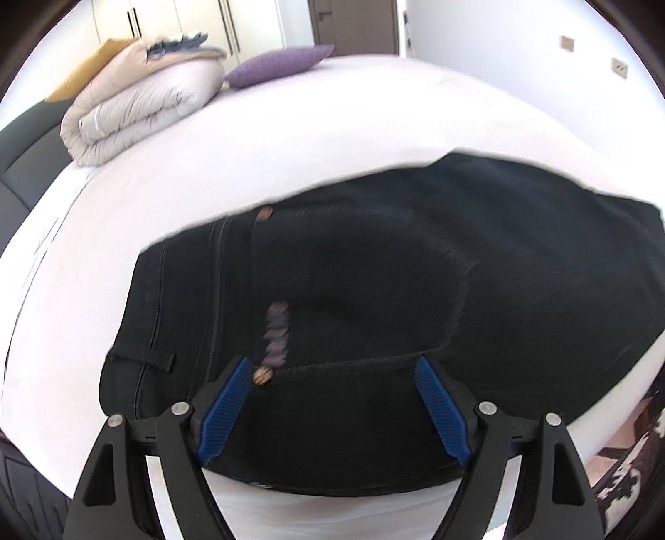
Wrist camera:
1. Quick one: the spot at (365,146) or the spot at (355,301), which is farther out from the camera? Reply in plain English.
Between the spot at (355,301) and the spot at (365,146), the more distant from the lens is the spot at (365,146).
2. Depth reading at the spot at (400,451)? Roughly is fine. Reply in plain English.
Along the camera's viewing axis, the spot at (400,451) is 10 cm out.
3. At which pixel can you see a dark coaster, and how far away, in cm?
I don't see any dark coaster in this image.
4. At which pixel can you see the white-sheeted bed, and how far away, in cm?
(374,124), 36 cm
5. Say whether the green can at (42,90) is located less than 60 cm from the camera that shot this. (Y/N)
There isn't a green can in this view.
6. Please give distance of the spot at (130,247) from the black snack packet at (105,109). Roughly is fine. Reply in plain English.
I can't see the black snack packet here.
